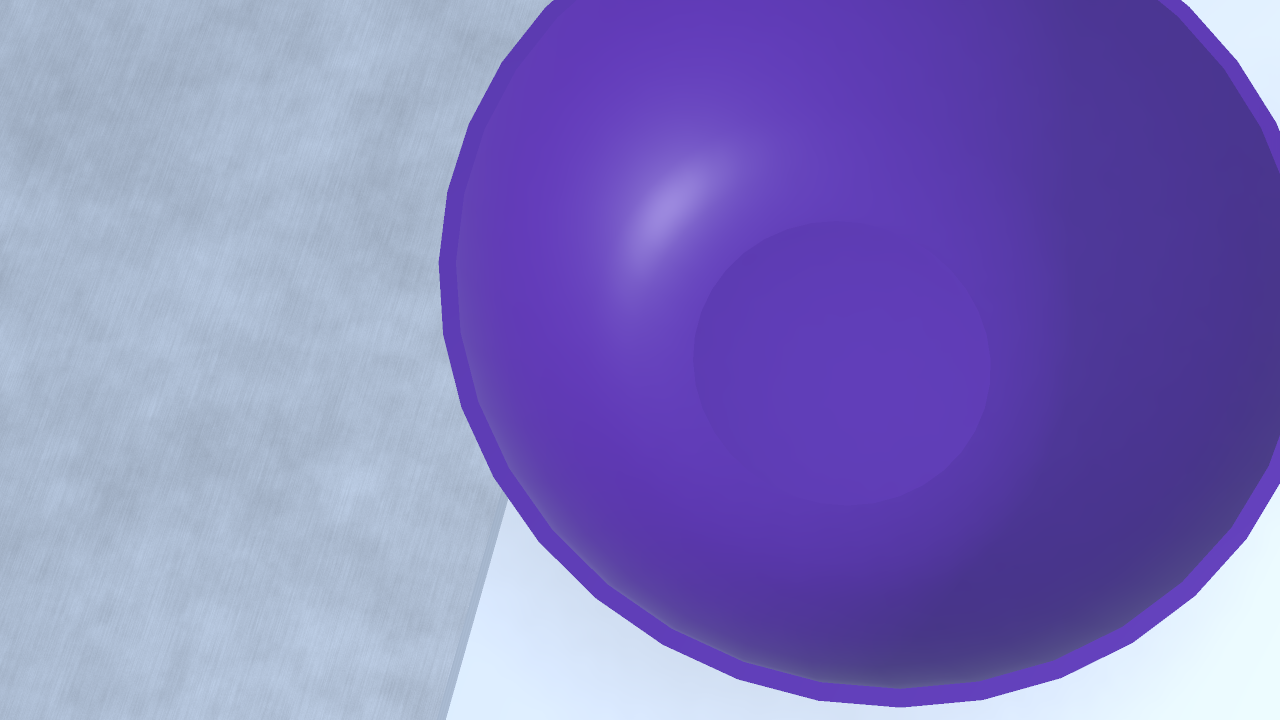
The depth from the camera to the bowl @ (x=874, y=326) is 36.6 centimetres.
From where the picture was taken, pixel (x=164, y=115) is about 135.1 centimetres away.
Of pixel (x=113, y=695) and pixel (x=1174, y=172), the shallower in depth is pixel (x=1174, y=172).
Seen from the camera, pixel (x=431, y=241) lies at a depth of 132.2 centimetres.
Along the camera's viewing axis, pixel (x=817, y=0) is 35.3 centimetres out.
